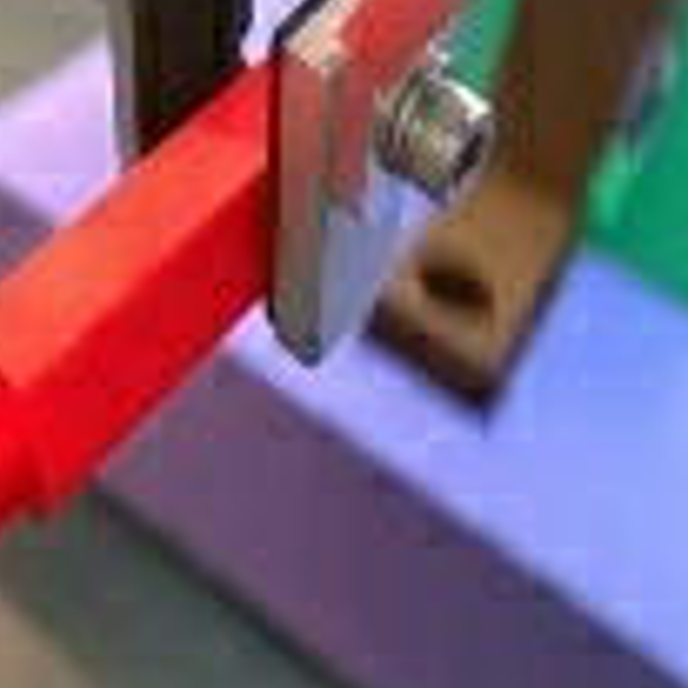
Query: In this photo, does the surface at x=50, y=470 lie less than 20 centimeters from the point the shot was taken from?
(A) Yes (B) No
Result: A
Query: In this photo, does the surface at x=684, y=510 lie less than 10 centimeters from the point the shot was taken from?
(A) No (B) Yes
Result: A
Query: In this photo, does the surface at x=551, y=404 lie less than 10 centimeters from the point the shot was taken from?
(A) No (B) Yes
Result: A
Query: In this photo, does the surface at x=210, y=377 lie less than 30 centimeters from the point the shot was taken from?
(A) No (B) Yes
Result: B
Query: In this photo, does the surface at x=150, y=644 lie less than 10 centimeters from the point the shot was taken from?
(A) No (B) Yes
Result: A
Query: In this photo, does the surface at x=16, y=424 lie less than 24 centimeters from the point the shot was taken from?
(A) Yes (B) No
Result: A
